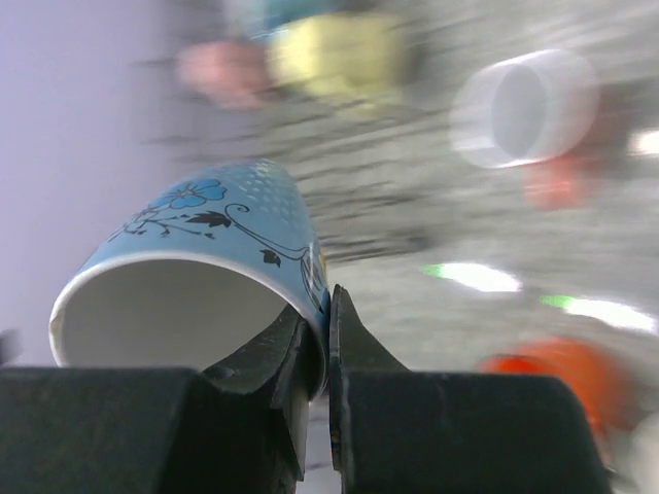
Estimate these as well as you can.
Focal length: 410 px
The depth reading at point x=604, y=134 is 34.9 cm.
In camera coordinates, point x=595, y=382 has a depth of 32.5 cm.
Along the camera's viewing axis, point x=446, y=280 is 50.0 cm out.
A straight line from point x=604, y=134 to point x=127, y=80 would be 70.1 cm long.
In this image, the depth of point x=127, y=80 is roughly 68.1 cm.
